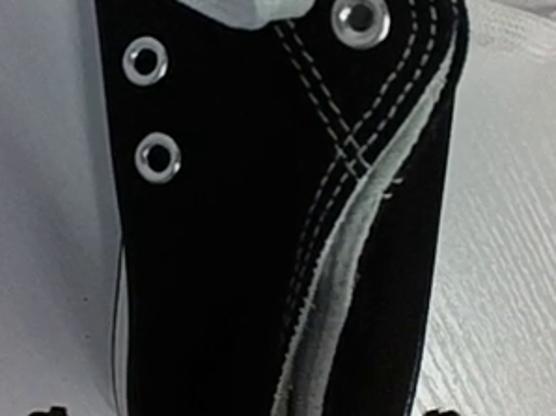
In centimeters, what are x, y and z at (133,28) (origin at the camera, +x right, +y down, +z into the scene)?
(-2.6, -3.2, 10.8)

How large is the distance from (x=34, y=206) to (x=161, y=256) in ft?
0.16

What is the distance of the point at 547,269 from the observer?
0.16 metres

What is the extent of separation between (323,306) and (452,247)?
6.3 centimetres

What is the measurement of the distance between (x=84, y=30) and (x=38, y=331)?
2.84 inches

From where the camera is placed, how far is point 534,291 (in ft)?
0.52

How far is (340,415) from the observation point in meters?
0.11

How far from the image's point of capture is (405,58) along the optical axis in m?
0.09

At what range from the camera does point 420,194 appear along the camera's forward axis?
11.1 cm

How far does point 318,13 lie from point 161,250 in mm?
49

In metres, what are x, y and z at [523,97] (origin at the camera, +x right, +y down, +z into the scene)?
(0.064, -0.027, 0.155)

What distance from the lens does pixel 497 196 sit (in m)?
0.16

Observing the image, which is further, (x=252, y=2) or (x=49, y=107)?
(x=49, y=107)

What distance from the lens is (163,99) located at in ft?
0.35

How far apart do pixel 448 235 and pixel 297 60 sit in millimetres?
74

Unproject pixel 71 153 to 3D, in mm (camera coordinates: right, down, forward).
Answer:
(-47, -12, 141)

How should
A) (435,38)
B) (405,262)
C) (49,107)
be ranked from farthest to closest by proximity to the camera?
(49,107) → (405,262) → (435,38)

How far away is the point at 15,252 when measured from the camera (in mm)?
141

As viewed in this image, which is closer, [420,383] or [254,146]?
[254,146]

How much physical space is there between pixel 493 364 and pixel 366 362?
6.3 centimetres

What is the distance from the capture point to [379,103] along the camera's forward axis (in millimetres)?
97

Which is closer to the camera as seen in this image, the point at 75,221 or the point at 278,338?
the point at 278,338

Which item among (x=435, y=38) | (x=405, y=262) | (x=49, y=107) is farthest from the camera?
(x=49, y=107)
